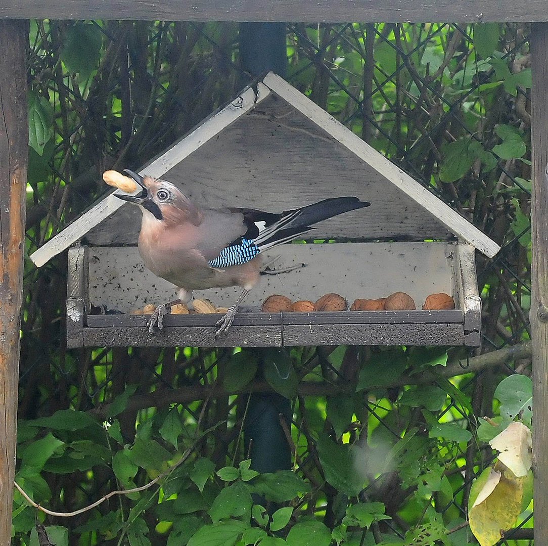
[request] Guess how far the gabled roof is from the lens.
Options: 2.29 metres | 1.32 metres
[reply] 1.32 metres
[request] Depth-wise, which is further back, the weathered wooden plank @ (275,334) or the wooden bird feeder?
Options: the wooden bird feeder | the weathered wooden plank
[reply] the wooden bird feeder
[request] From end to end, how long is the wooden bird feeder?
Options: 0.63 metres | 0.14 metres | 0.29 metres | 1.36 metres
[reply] 0.63 metres
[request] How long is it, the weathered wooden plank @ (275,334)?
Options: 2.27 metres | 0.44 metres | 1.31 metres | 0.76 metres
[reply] 0.44 metres
